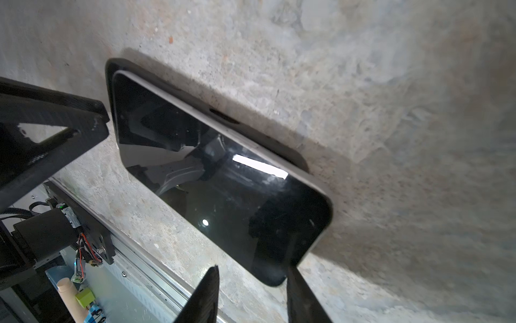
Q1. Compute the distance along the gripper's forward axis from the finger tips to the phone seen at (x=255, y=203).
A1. Looks like 16 millimetres.

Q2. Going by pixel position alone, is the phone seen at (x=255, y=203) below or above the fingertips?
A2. In the picture, the phone seen at (x=255, y=203) is above the fingertips.

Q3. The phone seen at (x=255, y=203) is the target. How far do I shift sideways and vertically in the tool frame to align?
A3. Go 5 millimetres right and 32 millimetres up.

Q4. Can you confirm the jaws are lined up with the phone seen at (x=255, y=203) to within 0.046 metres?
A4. Yep.

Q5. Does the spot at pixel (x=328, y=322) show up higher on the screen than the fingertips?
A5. Nope.

